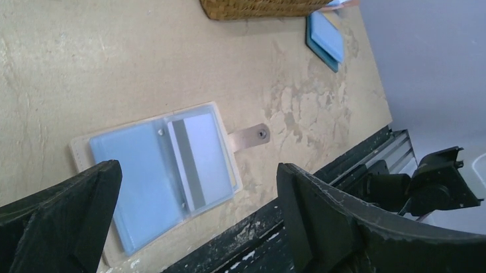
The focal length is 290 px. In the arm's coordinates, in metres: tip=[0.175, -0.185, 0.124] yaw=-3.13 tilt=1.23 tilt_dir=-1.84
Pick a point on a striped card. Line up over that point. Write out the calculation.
Striped card: pixel (198, 155)
Spot straight below the gripper: (115, 182)
Error right in the image ≈ 0.074 m
Error up in the image ≈ 0.029 m
Image right, in the arm's axes = (cos(yaw), sin(yaw)) = (cos(-3.13), sin(-3.13)) = (-1.000, -0.012)
Image up, in the arm's axes = (-sin(yaw), cos(yaw)) = (0.012, -1.000)
Move = error right · image right + error up · image up = 0.074 · (-1.000, -0.012) + 0.029 · (0.012, -1.000) = (-0.074, -0.030) m
Target = tip + move = (0.175, -0.185) + (-0.074, -0.030) = (0.101, -0.215) m
Distance to move = √((-0.074)² + (-0.030)²) = 0.080 m
Lined up already (within 0.02 m)? 0.080 ≥ 0.02, so no
